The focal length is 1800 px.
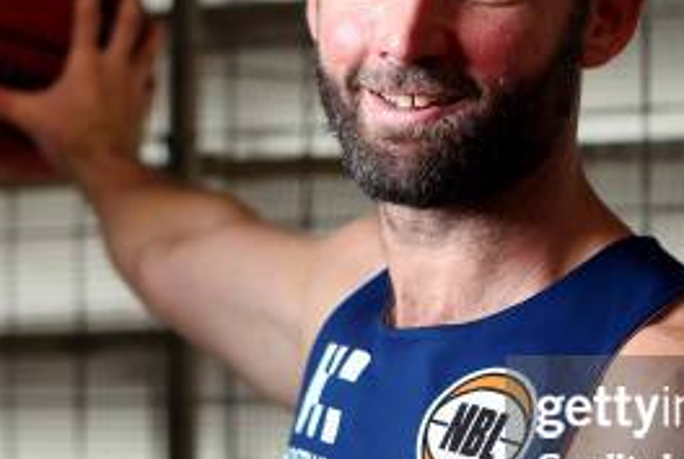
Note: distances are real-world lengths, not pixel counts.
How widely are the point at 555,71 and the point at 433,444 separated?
0.43m

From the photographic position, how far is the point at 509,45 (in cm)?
190

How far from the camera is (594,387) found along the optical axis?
183 cm

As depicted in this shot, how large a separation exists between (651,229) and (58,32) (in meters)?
1.22

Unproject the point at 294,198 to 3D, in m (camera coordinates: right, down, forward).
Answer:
(-0.11, -0.07, 3.97)

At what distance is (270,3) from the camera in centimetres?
406

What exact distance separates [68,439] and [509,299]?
248 cm

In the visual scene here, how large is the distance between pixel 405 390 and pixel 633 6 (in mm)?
508

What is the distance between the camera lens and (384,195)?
6.42 ft

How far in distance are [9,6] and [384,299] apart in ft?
4.64

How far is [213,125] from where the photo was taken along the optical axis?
13.4 feet

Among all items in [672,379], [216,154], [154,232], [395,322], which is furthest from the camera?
[216,154]

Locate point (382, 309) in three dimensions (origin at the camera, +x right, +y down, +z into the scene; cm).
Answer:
(5, 10, 225)

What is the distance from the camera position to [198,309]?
280cm

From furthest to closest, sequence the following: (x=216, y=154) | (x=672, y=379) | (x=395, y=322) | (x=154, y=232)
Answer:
(x=216, y=154) → (x=154, y=232) → (x=395, y=322) → (x=672, y=379)

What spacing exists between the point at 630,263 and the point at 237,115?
2.23m

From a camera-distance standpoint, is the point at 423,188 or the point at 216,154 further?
the point at 216,154

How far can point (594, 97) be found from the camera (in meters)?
3.71

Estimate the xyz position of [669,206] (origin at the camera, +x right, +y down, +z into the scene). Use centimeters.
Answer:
(65, -5, 357)

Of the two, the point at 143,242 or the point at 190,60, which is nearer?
the point at 143,242

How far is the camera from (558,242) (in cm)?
201

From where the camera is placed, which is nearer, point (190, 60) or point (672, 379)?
point (672, 379)

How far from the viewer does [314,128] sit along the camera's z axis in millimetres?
3979
